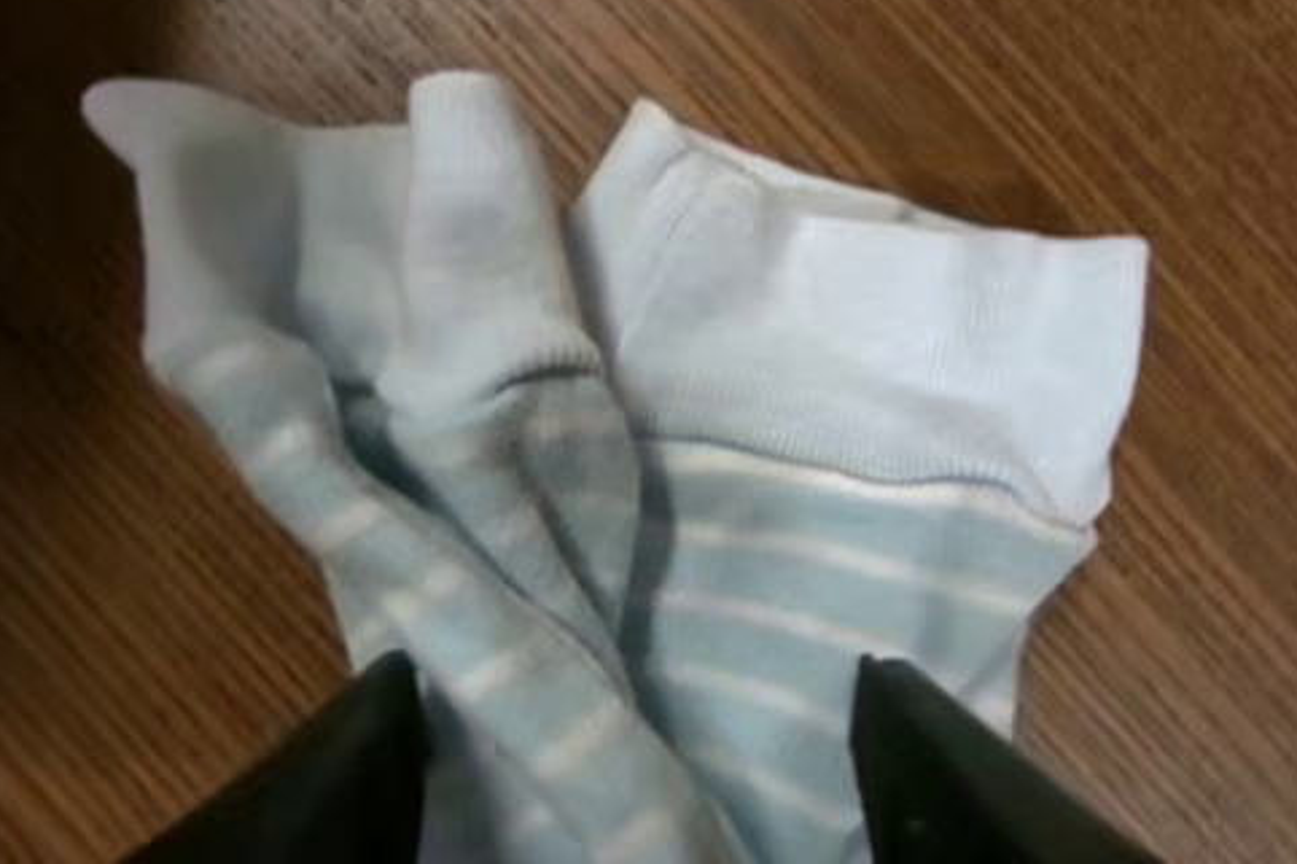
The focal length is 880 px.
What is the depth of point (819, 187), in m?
0.11
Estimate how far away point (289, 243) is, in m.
0.10
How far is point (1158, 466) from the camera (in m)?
0.12
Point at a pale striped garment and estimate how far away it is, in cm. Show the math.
Location: (725, 488)
Opposite edges: (238, 466), (1107, 466)
Size in pixels = 1107 - 238 = 869 px
Actual size ≈ 10.3 cm
Depth = focal length · actual size / size in pixels = 880 · 10.3 / 869 = 10.4 cm
